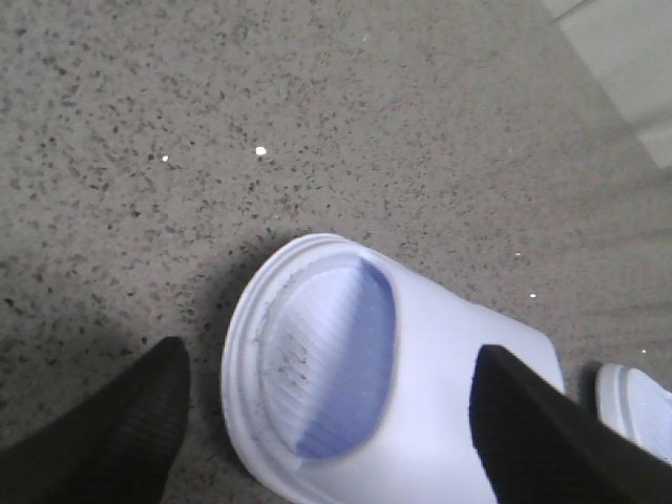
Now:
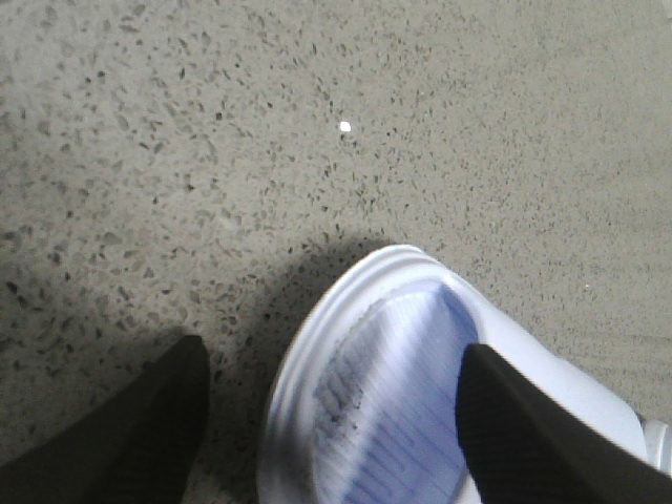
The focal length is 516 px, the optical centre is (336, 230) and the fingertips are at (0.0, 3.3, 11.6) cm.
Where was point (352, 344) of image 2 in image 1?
[286, 310]
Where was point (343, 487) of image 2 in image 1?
[302, 425]
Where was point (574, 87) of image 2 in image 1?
[469, 90]
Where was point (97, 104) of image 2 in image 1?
[52, 161]
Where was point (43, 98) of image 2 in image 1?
[11, 163]
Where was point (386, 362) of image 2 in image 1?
[325, 326]
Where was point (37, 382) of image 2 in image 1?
[39, 370]
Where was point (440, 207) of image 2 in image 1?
[360, 204]
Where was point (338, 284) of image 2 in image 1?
[264, 265]
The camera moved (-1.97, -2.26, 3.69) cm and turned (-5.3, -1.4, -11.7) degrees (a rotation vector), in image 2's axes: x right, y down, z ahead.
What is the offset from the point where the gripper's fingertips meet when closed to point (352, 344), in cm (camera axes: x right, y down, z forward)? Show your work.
In image 1: (286, 310)
Lens distortion: small
With the camera's turn undone = (286, 310) rotated by (5.3, 1.4, 11.7) degrees = (289, 252)
Parallax in y = 252 - 344 = -92 px
Pixels from centre = 252 - 230 = 22 px
Depth = (focal length * move down - pixels from centre * move ahead) / parallax = (516 * (-2.26) - 22 * 3.69) / (-92) = (-1166.16 - 81.18) / (-92) = -1247.34 / (-92) = 13.6 cm
Right of the camera = (x - centre x) * depth / focal length = (352 - 336) * 13.6 / 516 = 0.4 cm
Down from the camera = (y - centre y) * depth / focal length = (344 - 230) * 13.6 / 516 = 3.0 cm
From the fingertips = (right, down, depth) - fingertips = (0.4, 3.0, 13.6) - (0.0, 3.3, 11.6) = (0.4, -0.3, 2.0) cm
Between the fingers? no
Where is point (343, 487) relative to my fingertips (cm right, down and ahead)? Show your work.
In image 1: (302, 425)
Lens distortion: small
With the camera's turn undone = (302, 425) rotated by (5.3, 1.4, 11.7) degrees = (283, 363)
Parallax in y = 363 - 487 = -124 px
Pixels from centre = 363 - 230 = 133 px
Depth = (focal length * move down - pixels from centre * move ahead) / parallax = (516 * (-2.26) - 133 * 3.69) / (-124) = (-1166.16 - 490.77) / (-124) = -1656.93 / (-124) = 13.4 cm
Right of the camera = (x - centre x) * depth / focal length = (343 - 336) * 13.4 / 516 = 0.2 cm
Down from the camera = (y - centre y) * depth / focal length = (487 - 230) * 13.4 / 516 = 6.7 cm
From the fingertips = (right, down, depth) - fingertips = (0.2, 6.7, 13.4) - (0.0, 3.3, 11.6) = (0.2, 3.4, 1.8) cm
Between the fingers? no
